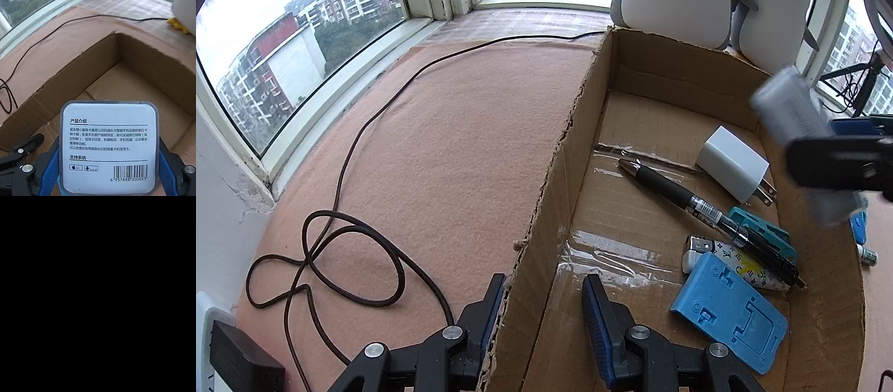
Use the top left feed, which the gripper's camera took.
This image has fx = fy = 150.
Of the cardboard box seen at 188,86 and pixel 82,104, the camera is closer to pixel 82,104.
The vector from pixel 37,9 to the cardboard box seen at 188,86 has a length of 48.7 centimetres.
The scene depth at pixel 19,50 is 36.2 centimetres.
Given pixel 37,9 and pixel 190,133, the farther one from the lens is pixel 37,9.
From where the picture was taken, pixel 57,101 is about 21.9 centimetres away.
